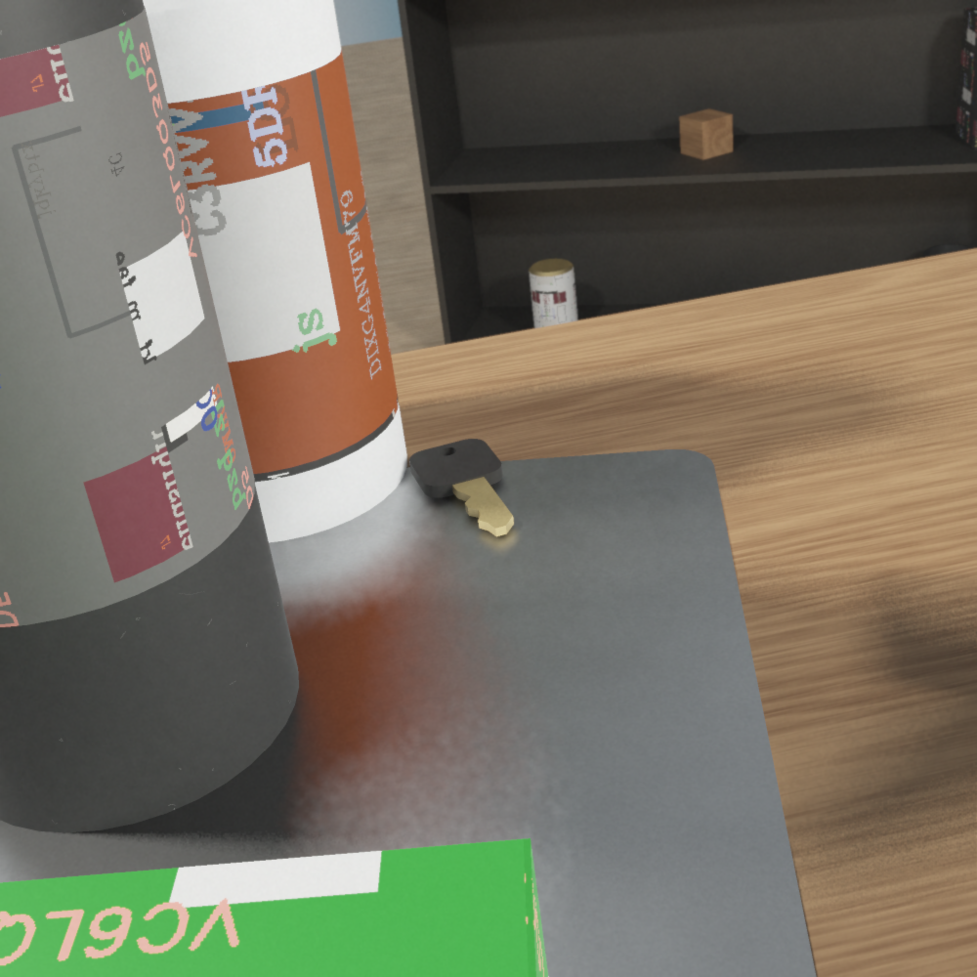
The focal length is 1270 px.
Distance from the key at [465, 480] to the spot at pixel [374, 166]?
283.6 cm.
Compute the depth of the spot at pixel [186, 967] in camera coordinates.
14.1 cm.
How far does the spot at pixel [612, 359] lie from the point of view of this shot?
33.5 cm.
